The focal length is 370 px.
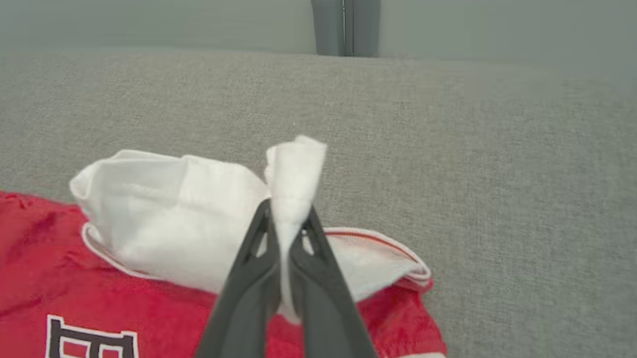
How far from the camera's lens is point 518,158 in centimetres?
23.1

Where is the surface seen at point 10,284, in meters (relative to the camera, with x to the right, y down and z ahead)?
(-0.188, 0.065, 0.202)

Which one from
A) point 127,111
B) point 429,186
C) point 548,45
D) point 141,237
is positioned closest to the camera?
point 141,237

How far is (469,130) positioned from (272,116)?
128 mm

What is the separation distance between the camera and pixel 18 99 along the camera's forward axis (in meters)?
0.301

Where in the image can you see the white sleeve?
(166, 217)

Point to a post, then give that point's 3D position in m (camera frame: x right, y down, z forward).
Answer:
(328, 19), at (0.015, -0.239, 0.561)

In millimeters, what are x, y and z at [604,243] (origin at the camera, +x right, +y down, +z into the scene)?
(143, 33, 201)

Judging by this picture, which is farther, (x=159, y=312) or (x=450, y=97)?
(x=450, y=97)

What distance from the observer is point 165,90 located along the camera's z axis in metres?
0.290

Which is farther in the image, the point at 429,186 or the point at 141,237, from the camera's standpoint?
the point at 429,186

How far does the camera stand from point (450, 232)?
0.206 m

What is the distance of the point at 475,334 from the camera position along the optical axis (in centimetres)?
17.9

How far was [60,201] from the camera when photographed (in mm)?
233

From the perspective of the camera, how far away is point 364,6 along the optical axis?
0.538m

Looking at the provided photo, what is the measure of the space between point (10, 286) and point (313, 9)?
50.3 centimetres

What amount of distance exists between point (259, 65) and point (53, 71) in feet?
0.673

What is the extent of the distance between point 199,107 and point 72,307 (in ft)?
0.522

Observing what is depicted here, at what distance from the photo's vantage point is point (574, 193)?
0.217 meters
